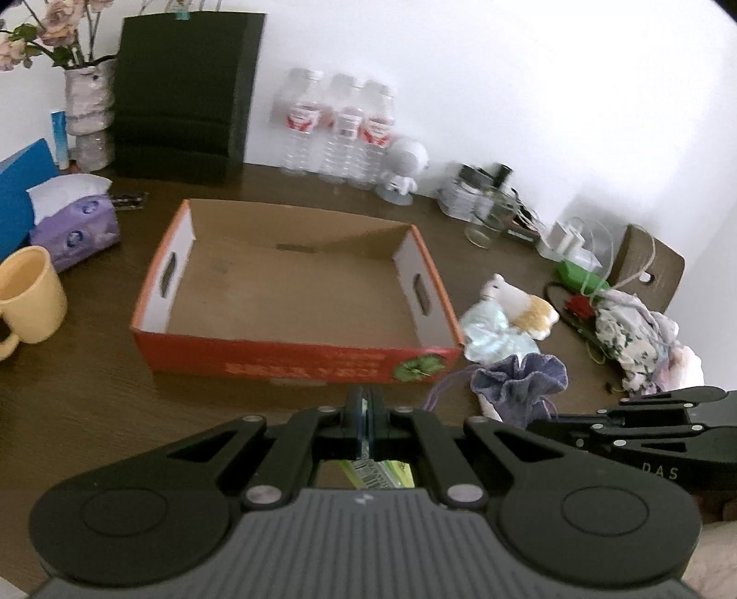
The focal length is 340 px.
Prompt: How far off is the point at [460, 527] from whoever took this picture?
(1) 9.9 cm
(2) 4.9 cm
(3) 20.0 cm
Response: (2) 4.9 cm

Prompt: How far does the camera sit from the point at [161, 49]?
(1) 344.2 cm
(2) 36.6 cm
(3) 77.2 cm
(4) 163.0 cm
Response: (2) 36.6 cm

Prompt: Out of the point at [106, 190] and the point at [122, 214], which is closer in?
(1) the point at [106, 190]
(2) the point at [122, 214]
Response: (1) the point at [106, 190]

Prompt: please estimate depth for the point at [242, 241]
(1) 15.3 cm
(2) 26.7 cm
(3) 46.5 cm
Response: (3) 46.5 cm

